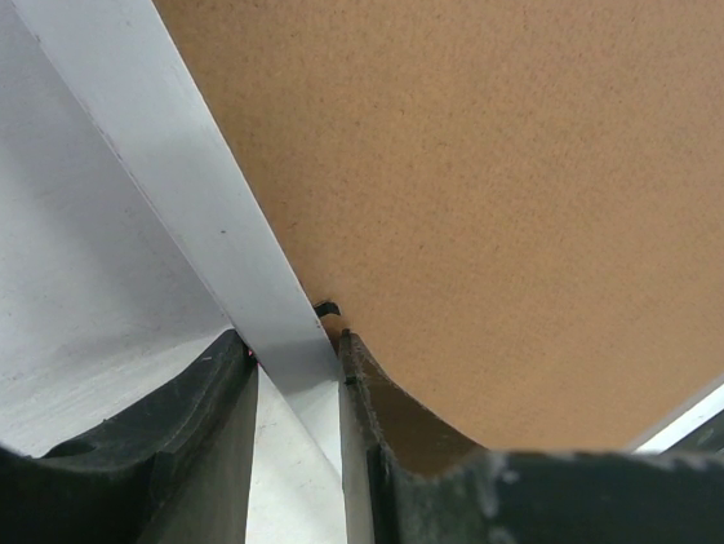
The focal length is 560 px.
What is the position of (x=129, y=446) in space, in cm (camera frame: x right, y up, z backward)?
(-3.1, -2.3, -7.1)

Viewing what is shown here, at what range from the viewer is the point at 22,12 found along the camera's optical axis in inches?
3.27

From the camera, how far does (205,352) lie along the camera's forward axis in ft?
0.394

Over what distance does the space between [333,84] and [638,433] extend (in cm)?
27.5

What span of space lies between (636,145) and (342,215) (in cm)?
9.8

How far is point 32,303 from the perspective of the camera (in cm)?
12.2

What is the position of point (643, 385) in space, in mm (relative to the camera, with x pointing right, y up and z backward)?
(132, -54, -273)

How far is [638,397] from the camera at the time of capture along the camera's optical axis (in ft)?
0.914

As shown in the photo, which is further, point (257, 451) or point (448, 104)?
point (257, 451)

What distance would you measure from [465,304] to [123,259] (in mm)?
99

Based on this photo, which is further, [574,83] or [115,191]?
[574,83]

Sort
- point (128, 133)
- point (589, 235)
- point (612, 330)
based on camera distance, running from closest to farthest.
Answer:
point (128, 133) → point (589, 235) → point (612, 330)

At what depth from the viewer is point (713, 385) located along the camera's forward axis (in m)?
0.321

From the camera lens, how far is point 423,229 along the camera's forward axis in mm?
146

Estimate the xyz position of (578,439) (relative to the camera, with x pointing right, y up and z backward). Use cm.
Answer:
(10.2, -7.9, -27.1)

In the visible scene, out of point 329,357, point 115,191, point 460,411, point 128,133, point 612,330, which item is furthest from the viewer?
point 612,330

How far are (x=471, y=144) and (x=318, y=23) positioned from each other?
5.1cm

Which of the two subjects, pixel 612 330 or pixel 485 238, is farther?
pixel 612 330

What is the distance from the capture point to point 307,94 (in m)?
0.111

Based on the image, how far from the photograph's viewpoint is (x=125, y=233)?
12.5 centimetres

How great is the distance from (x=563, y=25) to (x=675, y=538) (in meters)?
0.129

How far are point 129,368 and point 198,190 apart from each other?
0.065m

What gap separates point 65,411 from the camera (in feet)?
0.462
